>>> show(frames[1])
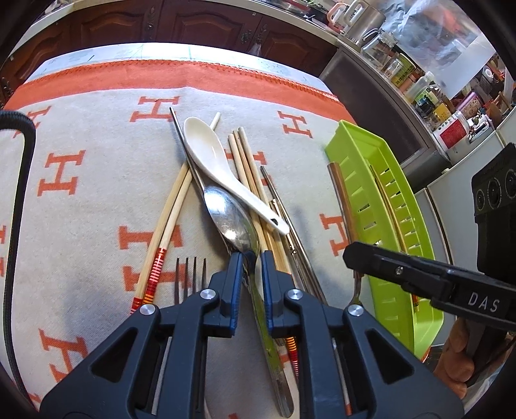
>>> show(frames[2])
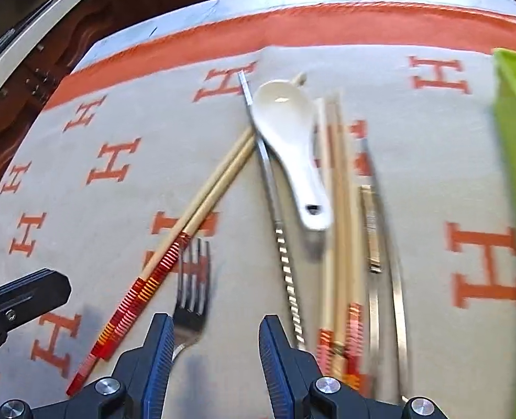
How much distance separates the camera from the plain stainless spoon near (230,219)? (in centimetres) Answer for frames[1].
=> 13.1
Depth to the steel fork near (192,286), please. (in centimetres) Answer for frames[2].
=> 17.0
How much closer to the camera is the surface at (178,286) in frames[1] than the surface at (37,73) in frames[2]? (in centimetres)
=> 36.8
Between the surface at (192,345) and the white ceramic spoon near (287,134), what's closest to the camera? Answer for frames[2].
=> surface at (192,345)
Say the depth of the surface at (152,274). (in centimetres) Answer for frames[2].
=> 17.7
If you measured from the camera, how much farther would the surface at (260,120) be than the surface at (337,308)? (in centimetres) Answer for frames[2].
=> 6.4
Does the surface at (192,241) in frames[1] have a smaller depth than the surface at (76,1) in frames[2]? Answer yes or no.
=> yes
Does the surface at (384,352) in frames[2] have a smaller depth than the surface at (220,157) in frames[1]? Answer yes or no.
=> yes
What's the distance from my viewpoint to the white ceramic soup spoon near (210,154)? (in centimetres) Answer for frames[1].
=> 15.8
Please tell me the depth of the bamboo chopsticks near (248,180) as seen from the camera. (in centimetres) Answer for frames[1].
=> 17.1
